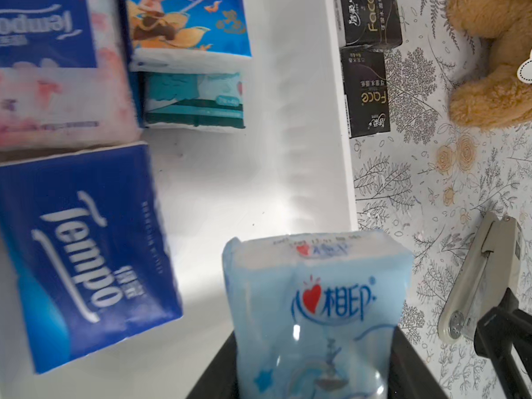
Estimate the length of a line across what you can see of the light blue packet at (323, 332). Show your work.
Real size ≈ 3.9 cm
Edge pixels: (235, 335), (393, 330)
Apparent size = √((393 - 235)² + (335 - 330)²) = 158 px
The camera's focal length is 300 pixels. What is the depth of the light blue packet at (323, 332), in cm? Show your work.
Distance from the camera = focal length × real size / apparent size = 300 × 3.9 / 158 = 7.4 cm
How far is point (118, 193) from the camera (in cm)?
11.7
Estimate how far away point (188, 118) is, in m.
0.16
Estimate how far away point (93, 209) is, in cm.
11.3
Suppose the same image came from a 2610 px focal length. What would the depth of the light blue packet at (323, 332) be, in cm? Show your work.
Distance from the camera = focal length × real size / apparent size = 2610 × 3.9 / 158 = 64.4 cm
